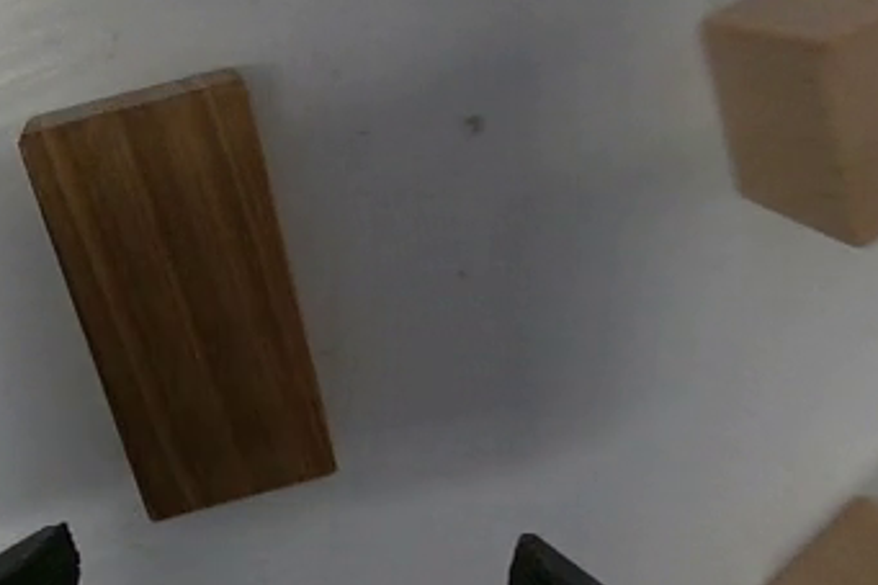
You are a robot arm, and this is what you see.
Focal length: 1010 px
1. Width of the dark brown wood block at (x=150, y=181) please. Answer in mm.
That'd be about 29 millimeters.
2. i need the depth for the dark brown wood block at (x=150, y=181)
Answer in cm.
Somewhere near 13.1 centimeters.
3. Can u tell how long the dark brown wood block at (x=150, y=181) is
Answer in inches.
2.3 inches end to end.
